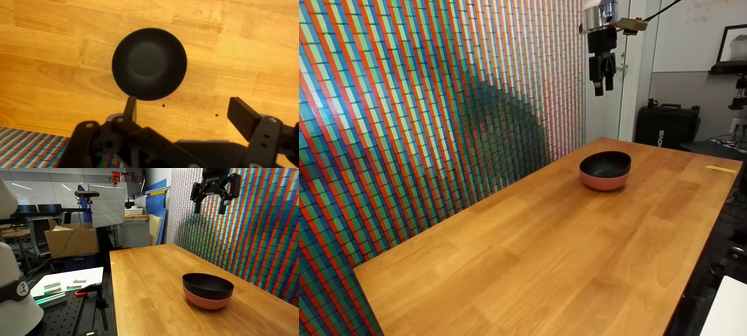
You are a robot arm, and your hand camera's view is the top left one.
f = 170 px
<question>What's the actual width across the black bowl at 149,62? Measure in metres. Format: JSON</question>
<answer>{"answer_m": 0.174}</answer>
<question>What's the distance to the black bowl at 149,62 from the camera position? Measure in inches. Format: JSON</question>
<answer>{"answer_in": 18.2}</answer>
